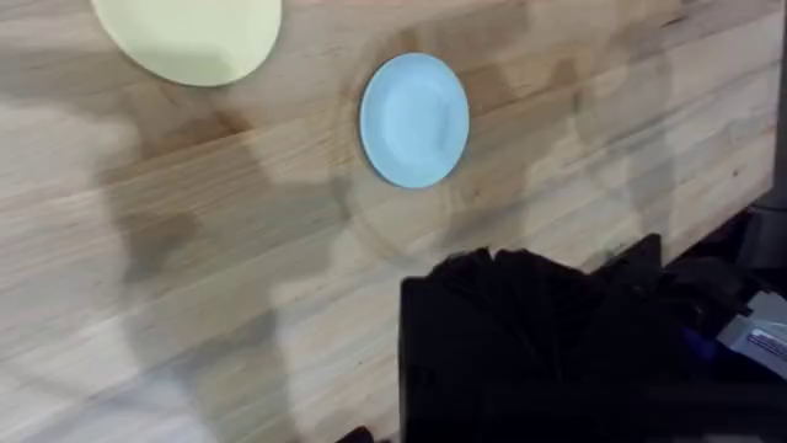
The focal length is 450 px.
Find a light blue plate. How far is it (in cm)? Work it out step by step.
Pixel: (415, 118)
Edges: (414, 53), (414, 187)
Size in the image = 187 - 53 = 134 px
True size ~ 11.4 cm
Distance = focal length * true size / size in the image = 450 * 11.4 / 134 = 38.3 cm
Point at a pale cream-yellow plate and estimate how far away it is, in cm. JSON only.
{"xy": [186, 36], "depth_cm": 29.2}
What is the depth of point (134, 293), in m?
0.303
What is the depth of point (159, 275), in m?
0.310
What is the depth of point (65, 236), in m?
0.278
